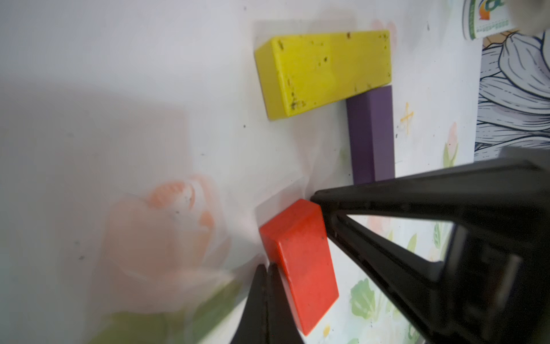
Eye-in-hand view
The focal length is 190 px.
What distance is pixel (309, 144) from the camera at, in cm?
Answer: 10.8 centimetres
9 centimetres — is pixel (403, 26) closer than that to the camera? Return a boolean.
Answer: false
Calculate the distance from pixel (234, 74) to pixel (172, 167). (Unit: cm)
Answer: 4.3 centimetres
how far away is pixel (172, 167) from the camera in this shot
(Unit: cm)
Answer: 7.1 centimetres
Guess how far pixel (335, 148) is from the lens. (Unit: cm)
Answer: 12.1 centimetres
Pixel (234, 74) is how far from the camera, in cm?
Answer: 8.0 centimetres
